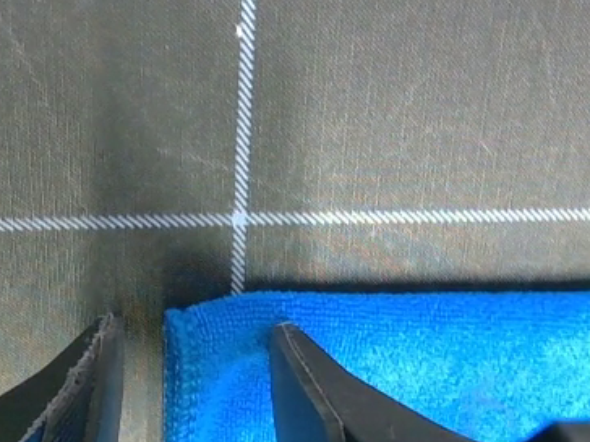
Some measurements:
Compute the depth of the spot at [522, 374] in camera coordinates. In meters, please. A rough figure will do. 0.17 m
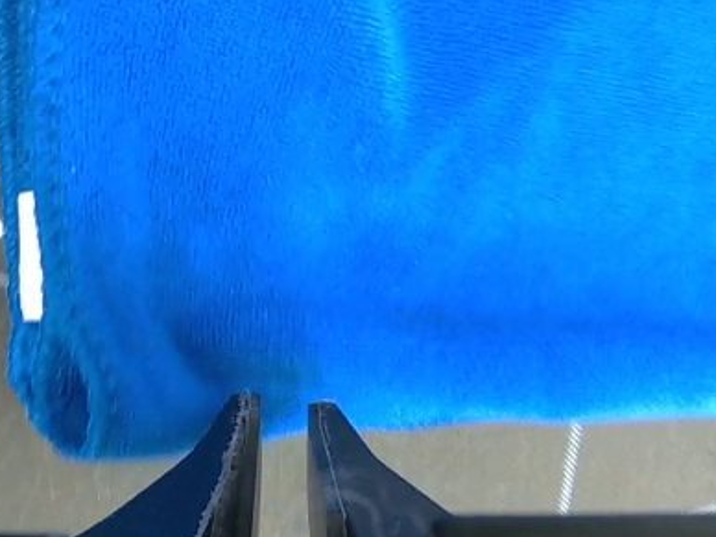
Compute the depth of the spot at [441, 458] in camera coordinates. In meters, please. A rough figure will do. 0.20 m
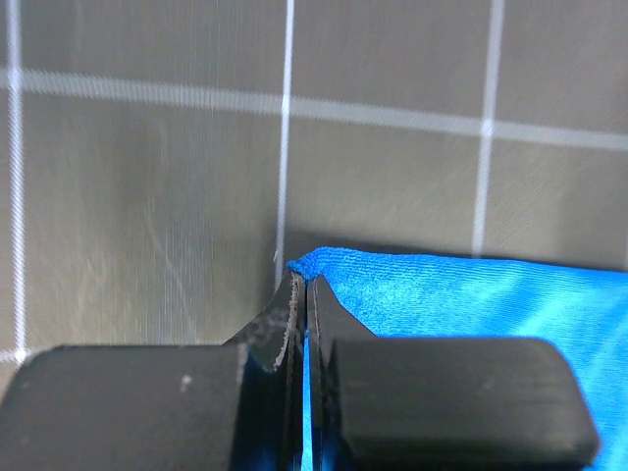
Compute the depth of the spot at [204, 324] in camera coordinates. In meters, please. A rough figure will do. 0.17 m
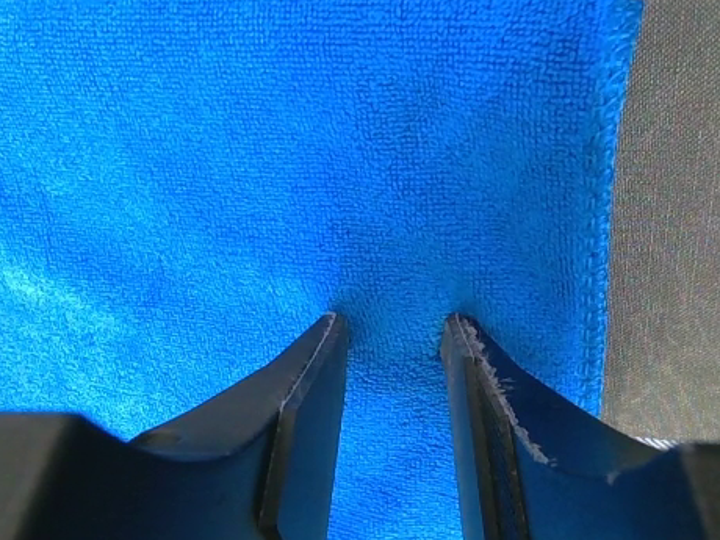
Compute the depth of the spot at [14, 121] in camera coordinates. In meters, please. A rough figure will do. 0.17 m
